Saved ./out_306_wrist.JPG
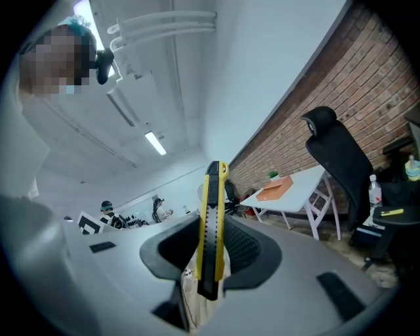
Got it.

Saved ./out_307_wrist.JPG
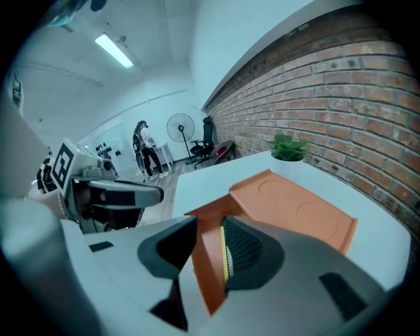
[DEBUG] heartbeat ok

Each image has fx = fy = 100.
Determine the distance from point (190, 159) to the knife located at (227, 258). Around 3.20 meters.
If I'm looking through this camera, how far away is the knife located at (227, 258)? Roughly 0.14 meters from the viewpoint.
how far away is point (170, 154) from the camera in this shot It's roughly 3.08 meters from the lens.
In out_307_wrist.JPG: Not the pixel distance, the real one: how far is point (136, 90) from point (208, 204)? Straight line: 3.77 meters.
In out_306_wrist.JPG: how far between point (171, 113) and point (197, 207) Somewhere around 3.24 meters.
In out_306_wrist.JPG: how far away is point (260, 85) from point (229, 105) Around 0.66 meters.
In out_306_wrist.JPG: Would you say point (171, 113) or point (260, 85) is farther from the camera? I'd go with point (171, 113).
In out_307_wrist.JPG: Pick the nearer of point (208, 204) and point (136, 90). It looks like point (208, 204) is nearer.
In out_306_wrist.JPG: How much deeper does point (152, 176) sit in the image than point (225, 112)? Point (152, 176) is farther by 2.15 meters.
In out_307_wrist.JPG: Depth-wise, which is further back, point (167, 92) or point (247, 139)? Looks like point (167, 92).
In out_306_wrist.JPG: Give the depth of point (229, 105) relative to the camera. Maybe 1.41 meters.
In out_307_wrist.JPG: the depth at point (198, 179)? Somewhere near 0.47 meters.
